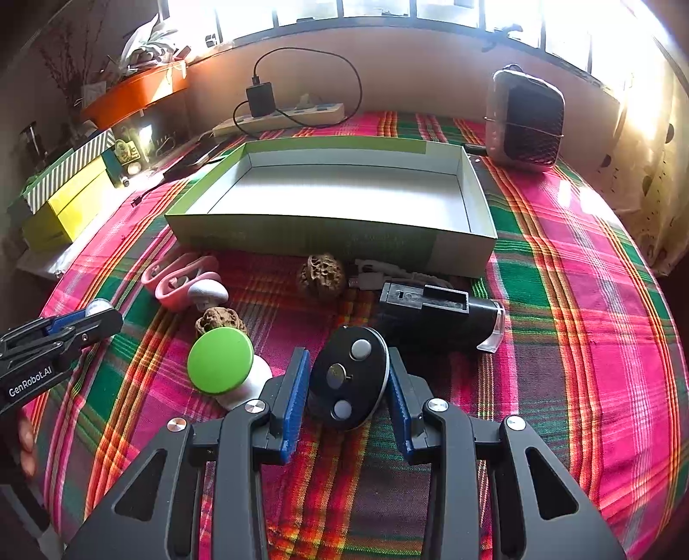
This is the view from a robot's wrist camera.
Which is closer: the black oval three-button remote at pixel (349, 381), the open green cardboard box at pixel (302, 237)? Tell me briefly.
Should be the black oval three-button remote.
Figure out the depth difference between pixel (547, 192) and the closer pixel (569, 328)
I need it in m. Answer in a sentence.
That's about 0.109 m.
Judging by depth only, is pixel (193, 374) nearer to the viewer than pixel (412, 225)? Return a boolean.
true
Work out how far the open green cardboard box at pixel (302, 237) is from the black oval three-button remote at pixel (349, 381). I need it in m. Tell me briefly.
About 0.098 m, straight-line.
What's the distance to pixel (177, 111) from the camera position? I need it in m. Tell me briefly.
Approximately 0.419 m.
